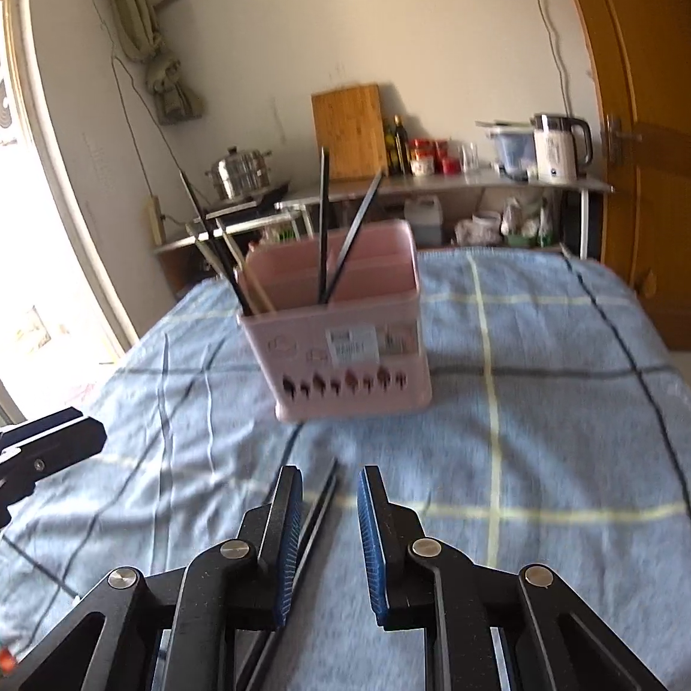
Prompt: nearer the camera? the long black chopstick seen at (323, 260) or the white sticker seen at (353, 344)
Response: In the depth comparison of the long black chopstick seen at (323, 260) and the white sticker seen at (353, 344), the closer one is the long black chopstick.

Prompt: I need the width of the white sticker seen at (353, 344). Give it in cm.
Response: The width of the white sticker seen at (353, 344) is 3.8 cm.

